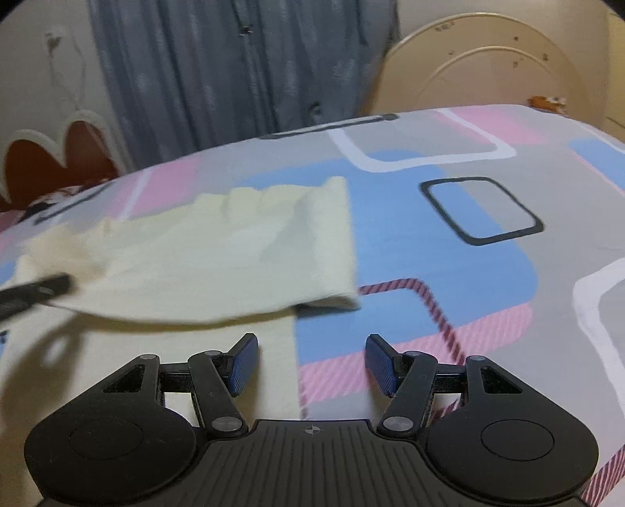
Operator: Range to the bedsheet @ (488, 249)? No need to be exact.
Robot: about 0.21 m
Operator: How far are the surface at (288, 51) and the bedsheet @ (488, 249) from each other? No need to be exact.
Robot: about 1.16 m
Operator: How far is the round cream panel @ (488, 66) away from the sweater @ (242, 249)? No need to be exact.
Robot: about 1.61 m
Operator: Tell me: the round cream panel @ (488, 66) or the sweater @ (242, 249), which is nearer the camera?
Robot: the sweater
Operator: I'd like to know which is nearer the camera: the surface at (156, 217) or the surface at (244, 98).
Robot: the surface at (156, 217)
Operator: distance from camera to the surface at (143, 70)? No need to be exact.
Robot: about 0.86 m
